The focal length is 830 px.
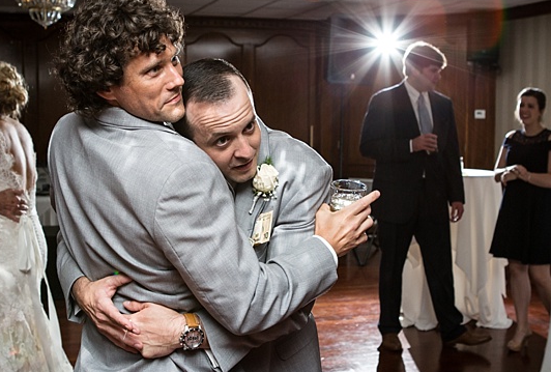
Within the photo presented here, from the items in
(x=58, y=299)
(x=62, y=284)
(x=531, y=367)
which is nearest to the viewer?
(x=62, y=284)

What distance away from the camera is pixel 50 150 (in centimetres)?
167

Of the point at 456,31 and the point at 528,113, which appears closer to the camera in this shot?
the point at 528,113

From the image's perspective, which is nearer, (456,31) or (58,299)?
(58,299)

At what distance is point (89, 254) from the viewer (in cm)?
161

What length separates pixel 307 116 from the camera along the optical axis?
10187 millimetres

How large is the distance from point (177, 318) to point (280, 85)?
872 cm

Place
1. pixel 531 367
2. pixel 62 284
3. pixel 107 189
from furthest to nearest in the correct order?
pixel 531 367, pixel 62 284, pixel 107 189

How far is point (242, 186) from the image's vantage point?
1.62m

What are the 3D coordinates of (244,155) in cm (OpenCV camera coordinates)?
(-6, -6, 156)

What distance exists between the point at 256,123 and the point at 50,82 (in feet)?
27.7

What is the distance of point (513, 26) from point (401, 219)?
536cm

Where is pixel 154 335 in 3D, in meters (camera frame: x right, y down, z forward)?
(-0.23, 0.28, 1.54)

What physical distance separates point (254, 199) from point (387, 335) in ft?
11.1

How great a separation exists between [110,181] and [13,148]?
1.77 metres

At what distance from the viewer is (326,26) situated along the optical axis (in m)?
9.95

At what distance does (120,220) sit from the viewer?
1467 mm

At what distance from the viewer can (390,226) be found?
15.6ft

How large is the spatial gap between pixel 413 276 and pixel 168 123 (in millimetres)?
4130

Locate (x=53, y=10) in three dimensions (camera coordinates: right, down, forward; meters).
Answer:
(-1.67, -1.32, 6.19)

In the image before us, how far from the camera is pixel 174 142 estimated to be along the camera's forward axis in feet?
4.69

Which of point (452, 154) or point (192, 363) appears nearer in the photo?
point (192, 363)

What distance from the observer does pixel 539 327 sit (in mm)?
5400
